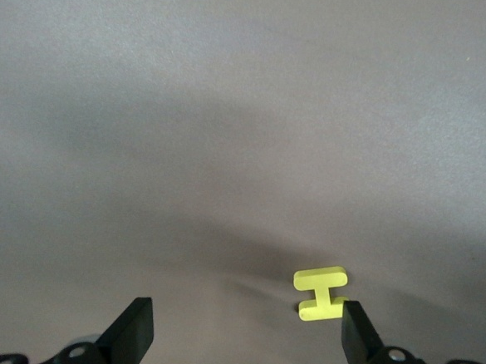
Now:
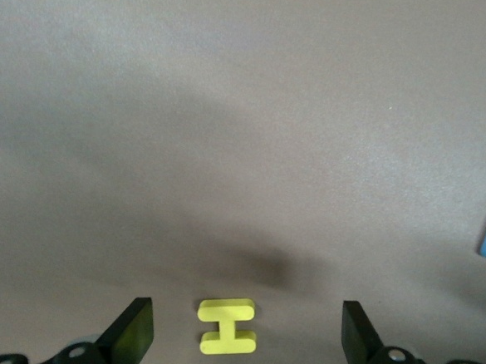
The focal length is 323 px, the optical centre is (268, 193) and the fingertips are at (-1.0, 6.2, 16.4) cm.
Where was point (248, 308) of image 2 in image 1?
[341, 275]
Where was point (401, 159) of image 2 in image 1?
[485, 110]
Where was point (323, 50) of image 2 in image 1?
[391, 11]
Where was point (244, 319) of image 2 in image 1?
[338, 285]
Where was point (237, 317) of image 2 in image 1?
[331, 283]
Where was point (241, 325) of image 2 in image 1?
[335, 292]
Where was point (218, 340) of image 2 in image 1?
[316, 307]
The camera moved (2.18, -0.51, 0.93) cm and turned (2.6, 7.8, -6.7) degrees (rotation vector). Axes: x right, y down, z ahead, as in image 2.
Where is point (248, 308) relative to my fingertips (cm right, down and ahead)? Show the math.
Match in image 1: (341, 275)
Lens distortion: small
Without the rotation = (341, 275) rotated by (-2.6, -7.8, 6.7) degrees = (286, 294)
Shift in x = 286 − 248 = 38 px
Pixels from centre = 286 − 268 = 18 px
Depth = (focal length × move right − pixels from centre × move ahead) / shift = (323 × 2.18 − 18 × 0.93) / 38 = (704.14 − 16.74) / 38 = 687.4 / 38 = 18.1 cm
Right of the camera = (x − centre x) × depth / focal length = (248 − 268) × 18.1 / 323 = -1.1 cm
Down from the camera = (y − centre y) × depth / focal length = (308 − 193) × 18.1 / 323 = 6.4 cm
From the fingertips = (right, down, depth) − fingertips = (-1.1, 6.4, 18.1) − (-1.0, 6.2, 16.4) = (-0.1, 0.2, 1.7) cm
Between the fingers? no
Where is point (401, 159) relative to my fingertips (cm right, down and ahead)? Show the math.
Match in image 1: (485, 110)
Lens distortion: small
Without the rotation = (485, 110) rotated by (-2.6, -7.8, 6.7) degrees = (431, 152)
Shift in x = 431 − 401 = 30 px
Pixels from centre = 431 − 268 = 163 px
Depth = (focal length × move right − pixels from centre × move ahead) / shift = (323 × 2.18 − 163 × 0.93) / 30 = (704.14 − 151.59) / 30 = 552.55 / 30 = 18.4 cm
Right of the camera = (x − centre x) × depth / focal length = (401 − 268) × 18.4 / 323 = 7.6 cm
Down from the camera = (y − centre y) × depth / focal length = (159 − 193) × 18.4 / 323 = -1.9 cm
From the fingertips = (right, down, depth) − fingertips = (7.6, -1.9, 18.4) − (-1.0, 6.2, 16.4) = (8.6, -8.1, 2.0) cm
Between the fingers? no
